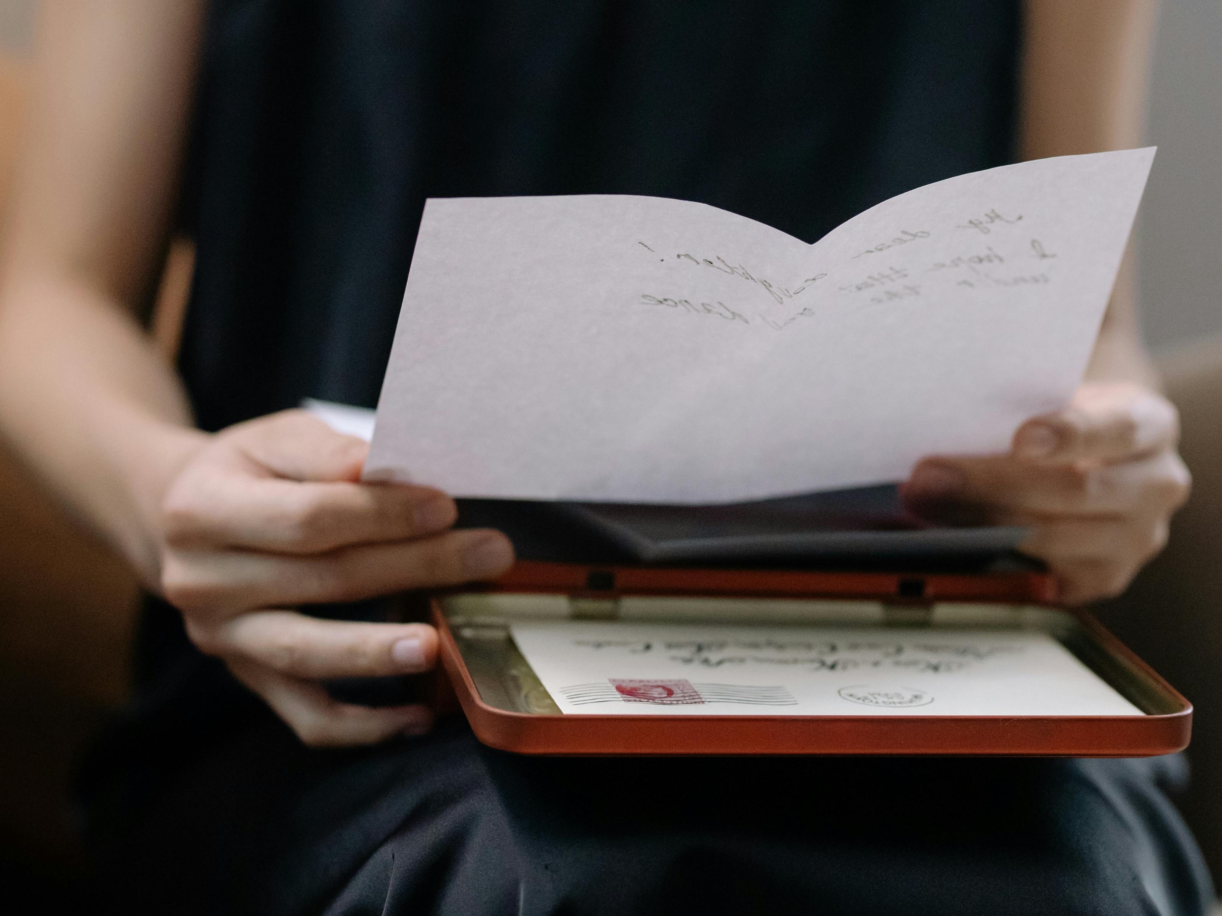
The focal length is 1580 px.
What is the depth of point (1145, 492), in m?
0.57
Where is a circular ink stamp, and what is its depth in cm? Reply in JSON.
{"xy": [886, 695], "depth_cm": 43.6}
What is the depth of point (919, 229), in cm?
42.4
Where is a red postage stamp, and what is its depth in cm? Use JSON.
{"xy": [657, 690], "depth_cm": 42.4}
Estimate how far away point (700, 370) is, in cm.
44.8
